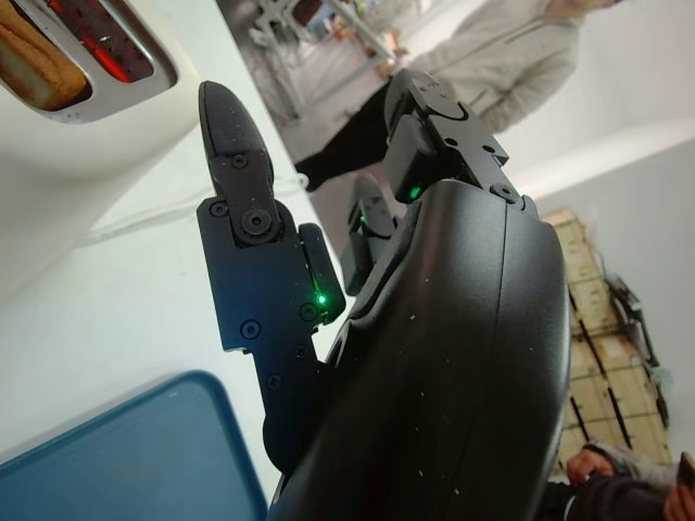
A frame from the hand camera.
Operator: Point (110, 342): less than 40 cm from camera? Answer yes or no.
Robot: Yes.
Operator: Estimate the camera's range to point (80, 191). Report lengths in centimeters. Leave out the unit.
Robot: 12.9
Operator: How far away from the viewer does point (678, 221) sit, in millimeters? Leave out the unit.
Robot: 2410
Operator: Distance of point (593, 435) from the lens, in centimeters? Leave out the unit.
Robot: 251.1
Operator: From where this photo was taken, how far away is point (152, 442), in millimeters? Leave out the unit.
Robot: 230
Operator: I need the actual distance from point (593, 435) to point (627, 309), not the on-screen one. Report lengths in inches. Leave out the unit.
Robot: 40.2
